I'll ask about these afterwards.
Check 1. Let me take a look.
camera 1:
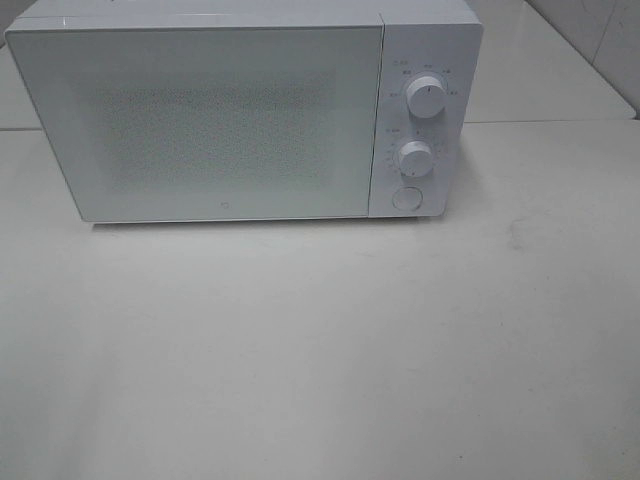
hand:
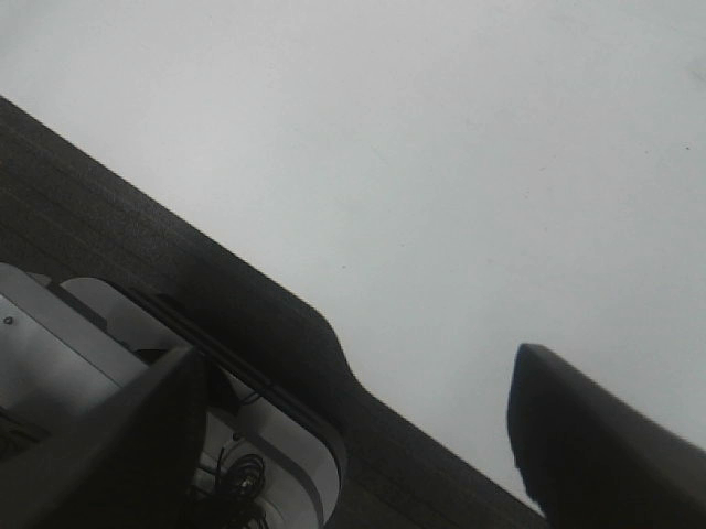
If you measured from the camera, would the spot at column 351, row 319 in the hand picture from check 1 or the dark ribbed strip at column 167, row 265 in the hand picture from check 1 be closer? the spot at column 351, row 319 in the hand picture from check 1
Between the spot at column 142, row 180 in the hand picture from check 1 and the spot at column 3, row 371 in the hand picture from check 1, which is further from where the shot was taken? the spot at column 3, row 371 in the hand picture from check 1
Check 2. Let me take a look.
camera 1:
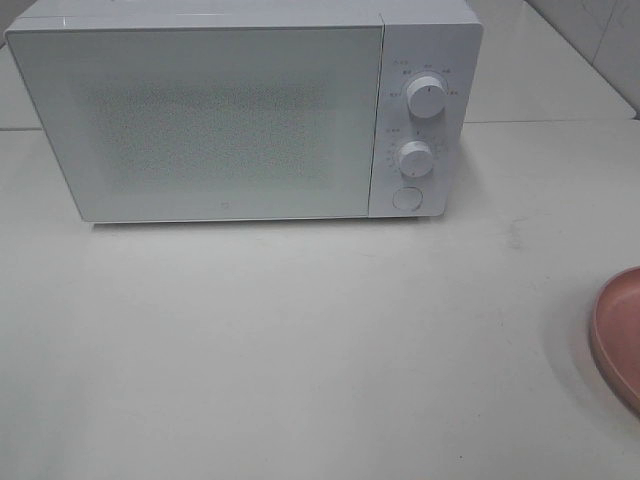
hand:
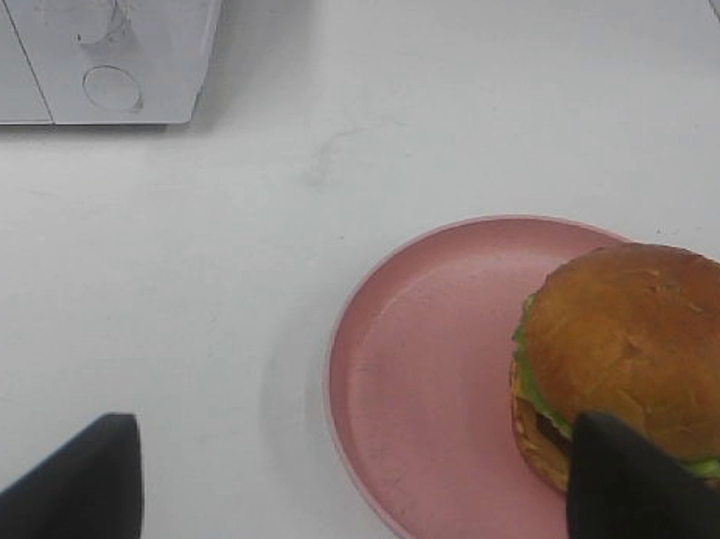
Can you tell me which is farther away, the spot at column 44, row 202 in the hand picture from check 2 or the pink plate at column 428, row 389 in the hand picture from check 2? the spot at column 44, row 202 in the hand picture from check 2
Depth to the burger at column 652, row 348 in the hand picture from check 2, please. 287 mm
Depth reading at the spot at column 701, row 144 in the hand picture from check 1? 366 mm
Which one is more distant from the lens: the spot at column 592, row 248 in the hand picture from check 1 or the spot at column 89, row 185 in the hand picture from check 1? the spot at column 89, row 185 in the hand picture from check 1
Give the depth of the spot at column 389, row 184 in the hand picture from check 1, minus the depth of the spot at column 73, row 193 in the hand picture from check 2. -121 mm
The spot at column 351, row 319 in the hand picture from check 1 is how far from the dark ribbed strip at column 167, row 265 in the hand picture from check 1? 995 mm
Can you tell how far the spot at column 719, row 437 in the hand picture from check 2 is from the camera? 288 mm
